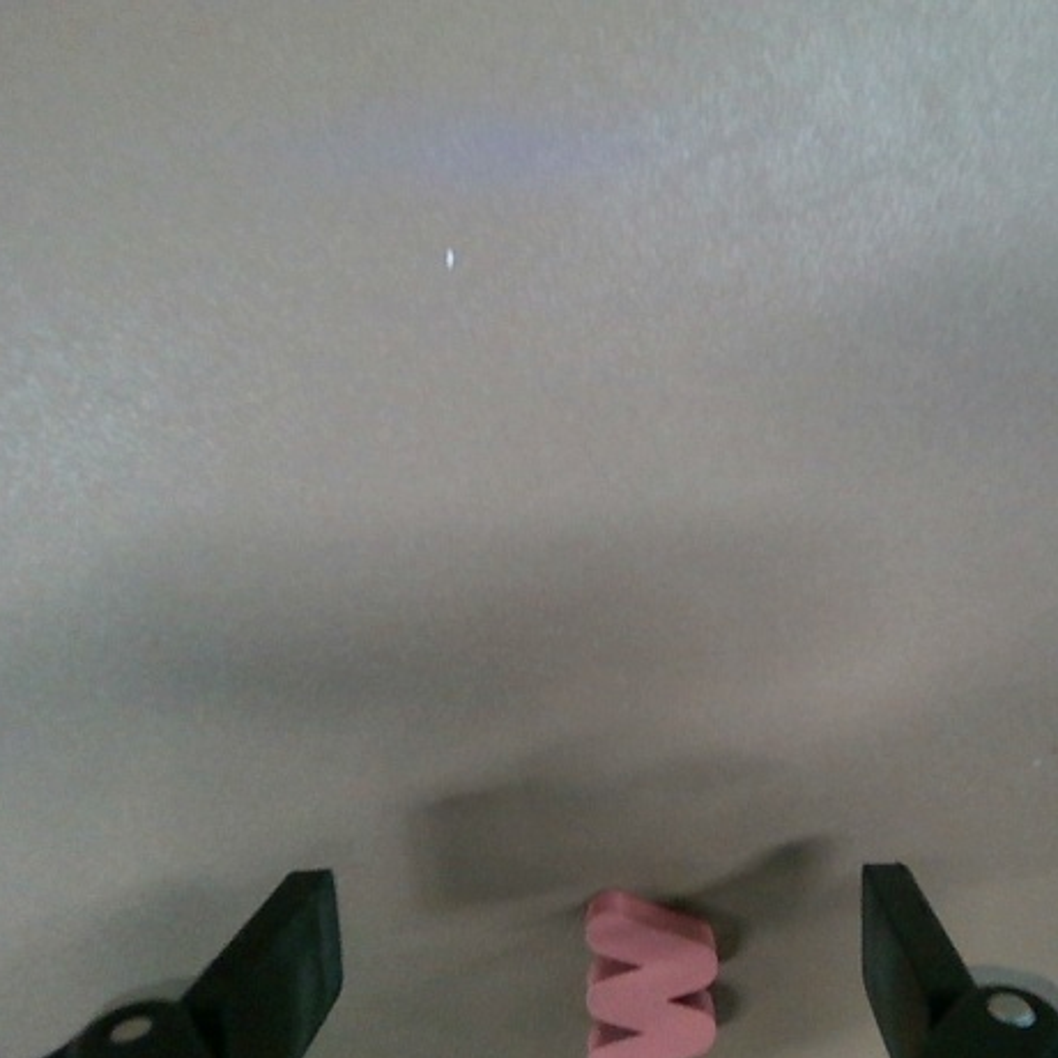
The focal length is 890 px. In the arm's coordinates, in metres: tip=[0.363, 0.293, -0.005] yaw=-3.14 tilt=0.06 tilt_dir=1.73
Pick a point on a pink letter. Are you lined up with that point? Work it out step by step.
Pink letter: at (649, 985)
Where the gripper would land: (601, 879)
Offset right in the image: about 0.009 m
Offset up in the image: about -0.018 m
Image right, in the arm's axes = (cos(yaw), sin(yaw)) = (cos(-3.14), sin(-3.14)) = (-1.000, -0.002)
Image up, in the arm's axes = (-sin(yaw), cos(yaw)) = (0.002, -1.000)
Move = offset right * image right + offset up * image up = 0.009 * (-1.000, -0.002) + (-0.018) * (0.002, -1.000) = (-0.009, 0.018) m
Target = tip + move = (0.363, 0.293) + (-0.009, 0.018) = (0.354, 0.311) m
Distance to move = sqrt((-0.009)^2 + 0.018^2) = 0.02012 m
Lined up (within 0.02 m)? 0.02012 >= 0.02, so no
